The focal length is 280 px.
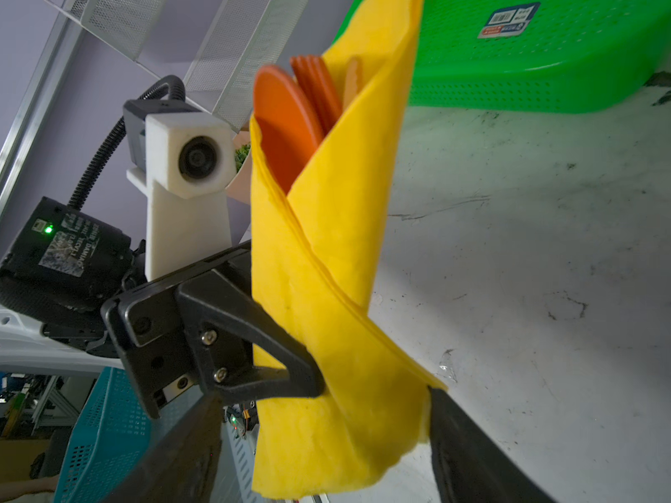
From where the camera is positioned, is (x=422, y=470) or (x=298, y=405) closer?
(x=298, y=405)

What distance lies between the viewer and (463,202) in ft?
0.966

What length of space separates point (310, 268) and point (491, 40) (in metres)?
0.386

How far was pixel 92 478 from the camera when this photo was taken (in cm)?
53.9

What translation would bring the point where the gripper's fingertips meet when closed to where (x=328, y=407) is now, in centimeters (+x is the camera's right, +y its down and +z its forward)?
(0.4, 1.0, 1.8)

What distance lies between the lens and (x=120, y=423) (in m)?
0.565

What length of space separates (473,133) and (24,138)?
2.189 feet

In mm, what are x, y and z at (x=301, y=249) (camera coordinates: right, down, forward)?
(-11, -1, 88)

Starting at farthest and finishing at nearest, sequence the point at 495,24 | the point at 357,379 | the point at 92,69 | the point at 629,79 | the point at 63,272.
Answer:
the point at 92,69 > the point at 495,24 > the point at 629,79 > the point at 63,272 > the point at 357,379

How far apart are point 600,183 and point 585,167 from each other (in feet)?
0.057

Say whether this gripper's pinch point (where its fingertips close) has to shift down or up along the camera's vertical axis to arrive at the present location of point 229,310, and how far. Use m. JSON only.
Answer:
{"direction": "up", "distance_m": 0.023}

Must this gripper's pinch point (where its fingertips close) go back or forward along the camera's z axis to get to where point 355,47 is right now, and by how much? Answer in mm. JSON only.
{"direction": "back", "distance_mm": 20}

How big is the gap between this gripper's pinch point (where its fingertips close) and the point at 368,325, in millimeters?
32

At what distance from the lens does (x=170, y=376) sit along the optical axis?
0.143 metres

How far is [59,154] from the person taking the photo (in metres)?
0.460

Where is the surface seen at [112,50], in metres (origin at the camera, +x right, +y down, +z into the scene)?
(-0.374, -0.315, 0.440)

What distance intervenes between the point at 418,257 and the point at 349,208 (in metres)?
0.251

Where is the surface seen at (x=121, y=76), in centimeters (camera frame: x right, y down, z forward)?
(-37.2, -28.4, 46.0)

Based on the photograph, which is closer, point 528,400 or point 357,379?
point 357,379

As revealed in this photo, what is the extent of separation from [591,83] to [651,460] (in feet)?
0.722

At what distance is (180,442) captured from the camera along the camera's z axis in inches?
2.75

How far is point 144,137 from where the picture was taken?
0.397 feet

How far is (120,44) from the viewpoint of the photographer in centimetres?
35.8

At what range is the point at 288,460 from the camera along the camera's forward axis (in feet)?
0.445

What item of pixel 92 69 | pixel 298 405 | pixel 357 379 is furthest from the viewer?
pixel 92 69

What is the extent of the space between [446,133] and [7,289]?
39.6 cm

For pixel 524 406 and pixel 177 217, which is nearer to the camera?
pixel 177 217
